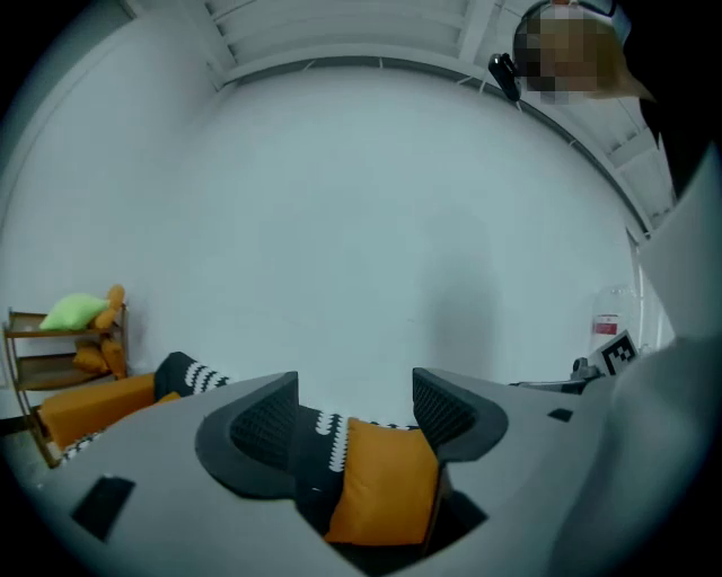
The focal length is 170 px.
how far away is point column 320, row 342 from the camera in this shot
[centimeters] 52.7 centimeters
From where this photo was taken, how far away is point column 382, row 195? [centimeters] 56.4 centimeters
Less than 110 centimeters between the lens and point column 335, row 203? yes
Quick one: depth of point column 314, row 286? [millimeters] 545 millimeters
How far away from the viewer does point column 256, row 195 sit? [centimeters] 59.2 centimeters
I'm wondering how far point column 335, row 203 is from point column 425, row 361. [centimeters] 62.1 centimeters
